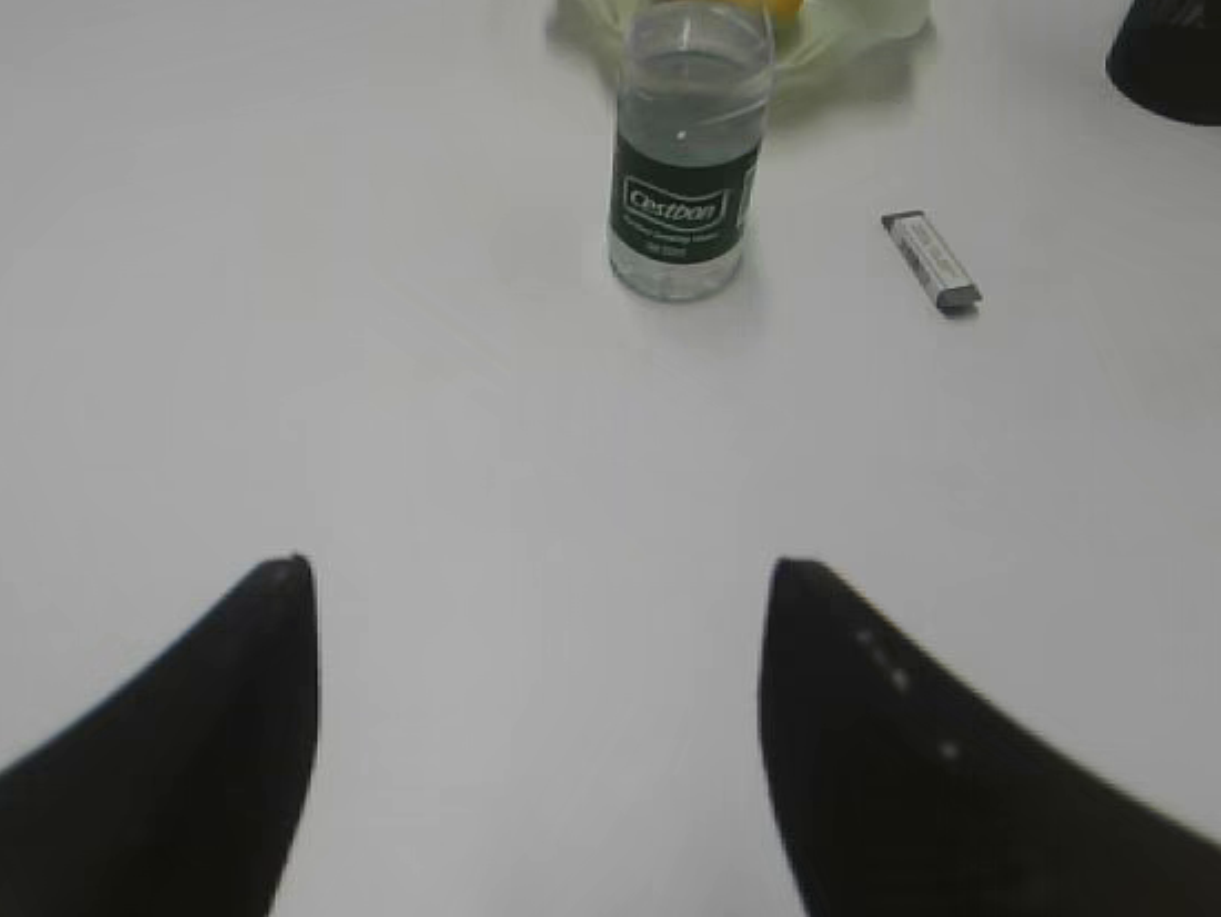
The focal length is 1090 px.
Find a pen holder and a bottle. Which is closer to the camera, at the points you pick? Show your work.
Pen holder: at (1164, 63), depth: about 54.5 cm
Bottle: at (695, 78), depth: about 39.4 cm
Compare the depths: 39.4 < 54.5
Closer to the camera: bottle
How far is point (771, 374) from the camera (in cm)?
44.8
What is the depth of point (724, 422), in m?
0.431
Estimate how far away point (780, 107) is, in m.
0.566
